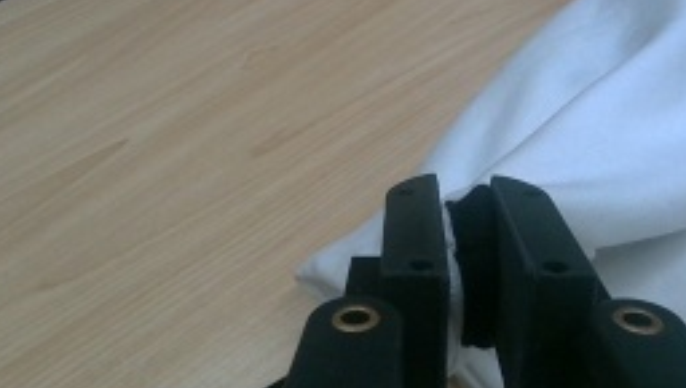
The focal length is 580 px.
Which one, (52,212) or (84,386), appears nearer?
(84,386)

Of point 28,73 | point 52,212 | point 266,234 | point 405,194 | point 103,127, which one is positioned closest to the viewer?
point 405,194

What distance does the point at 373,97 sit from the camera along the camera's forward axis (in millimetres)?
255

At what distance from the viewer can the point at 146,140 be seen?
267 millimetres

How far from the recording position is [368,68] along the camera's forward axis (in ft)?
0.881

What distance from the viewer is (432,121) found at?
237 millimetres

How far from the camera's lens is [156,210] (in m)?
0.236

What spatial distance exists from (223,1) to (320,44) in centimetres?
8.1

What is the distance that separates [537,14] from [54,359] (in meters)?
0.243

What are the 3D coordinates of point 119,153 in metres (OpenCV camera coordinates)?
(-0.096, -0.018, 0.264)

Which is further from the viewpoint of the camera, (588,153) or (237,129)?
(237,129)

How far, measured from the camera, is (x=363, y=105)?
0.252 m

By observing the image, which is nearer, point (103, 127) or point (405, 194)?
point (405, 194)

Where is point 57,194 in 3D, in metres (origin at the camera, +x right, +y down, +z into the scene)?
(-0.117, 0.000, 0.254)

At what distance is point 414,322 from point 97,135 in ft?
0.774

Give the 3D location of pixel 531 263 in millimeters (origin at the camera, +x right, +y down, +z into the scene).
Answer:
(25, 9, 74)

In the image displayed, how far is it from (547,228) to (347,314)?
0.033m

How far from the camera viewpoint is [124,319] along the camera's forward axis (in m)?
0.205

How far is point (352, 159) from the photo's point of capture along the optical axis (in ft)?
0.760

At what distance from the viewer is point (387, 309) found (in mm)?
73

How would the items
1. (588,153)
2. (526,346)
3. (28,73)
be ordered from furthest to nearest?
(28,73) > (588,153) > (526,346)

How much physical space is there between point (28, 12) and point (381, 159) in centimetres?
26.9
